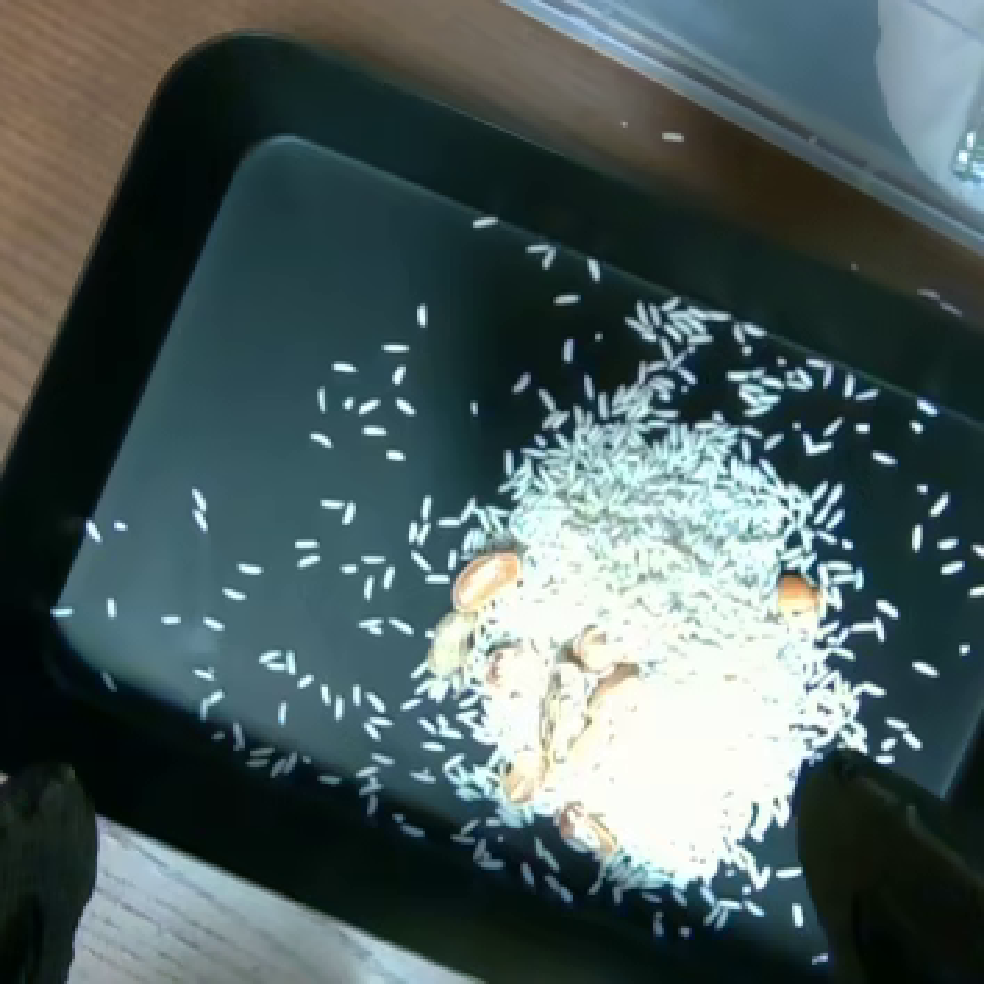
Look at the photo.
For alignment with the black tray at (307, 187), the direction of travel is left.
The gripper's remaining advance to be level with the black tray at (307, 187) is 189 millimeters.
